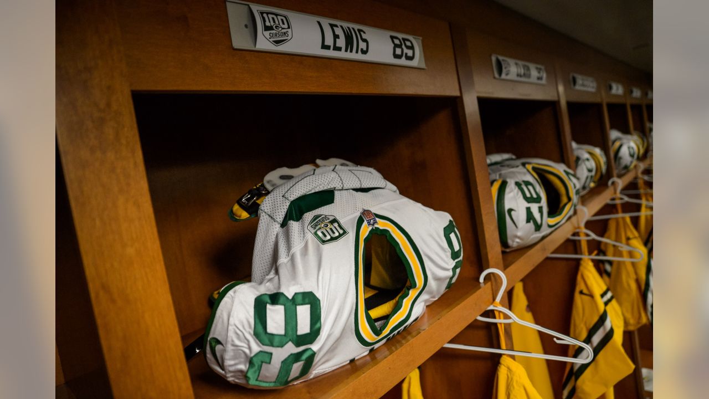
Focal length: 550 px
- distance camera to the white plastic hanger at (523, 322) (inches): 51.0
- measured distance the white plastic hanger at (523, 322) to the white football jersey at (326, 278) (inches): 23.4
